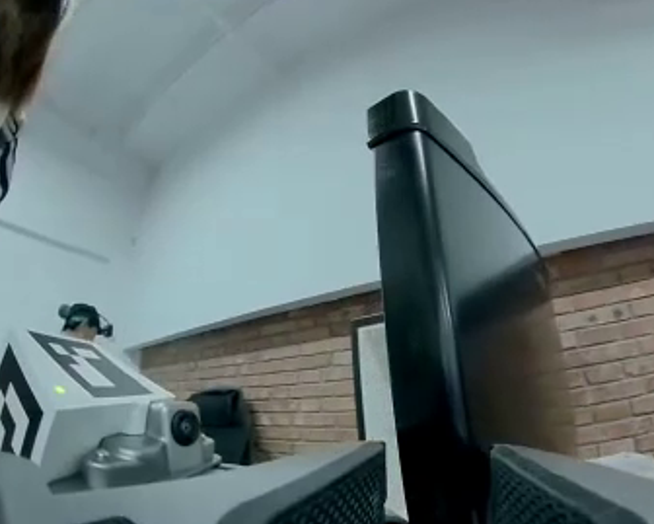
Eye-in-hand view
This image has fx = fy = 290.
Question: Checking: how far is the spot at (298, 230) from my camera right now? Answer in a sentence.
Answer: The spot at (298, 230) sits about 1.33 metres away.

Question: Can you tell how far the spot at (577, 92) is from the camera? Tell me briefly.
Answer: Estimated at 0.75 metres.

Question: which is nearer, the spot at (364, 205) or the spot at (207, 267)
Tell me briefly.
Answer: The spot at (364, 205), I think.

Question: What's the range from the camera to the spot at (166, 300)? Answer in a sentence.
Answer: I'd say 1.95 metres.

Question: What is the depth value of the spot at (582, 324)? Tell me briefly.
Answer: About 0.64 metres.

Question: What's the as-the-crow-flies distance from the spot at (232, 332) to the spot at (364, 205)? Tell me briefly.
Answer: roughly 1.00 metres

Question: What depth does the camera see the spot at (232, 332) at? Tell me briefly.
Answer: 1.62 metres or so.

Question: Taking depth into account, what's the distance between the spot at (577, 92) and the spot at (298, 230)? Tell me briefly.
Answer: Somewhere around 1.24 metres.

